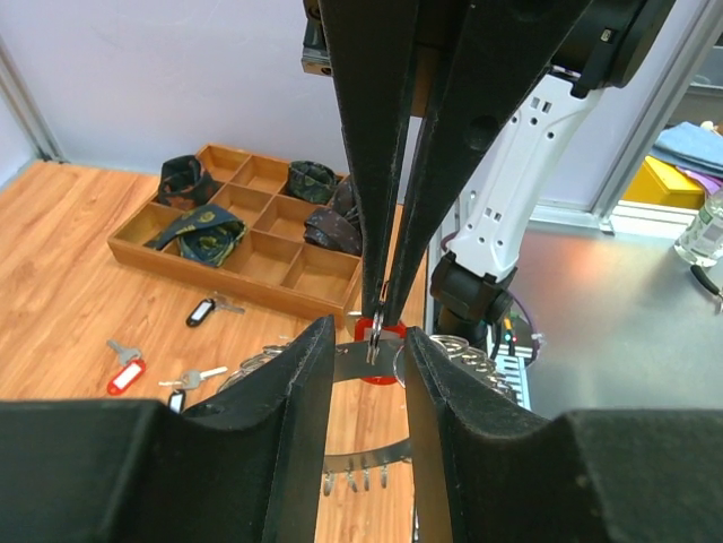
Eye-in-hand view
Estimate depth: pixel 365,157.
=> 117 mm or so.
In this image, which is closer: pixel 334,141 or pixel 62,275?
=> Pixel 62,275.
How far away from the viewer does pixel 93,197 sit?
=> Approximately 729 mm.
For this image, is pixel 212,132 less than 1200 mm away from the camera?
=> yes
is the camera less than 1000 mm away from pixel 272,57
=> yes
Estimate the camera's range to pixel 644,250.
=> About 722 mm from the camera.
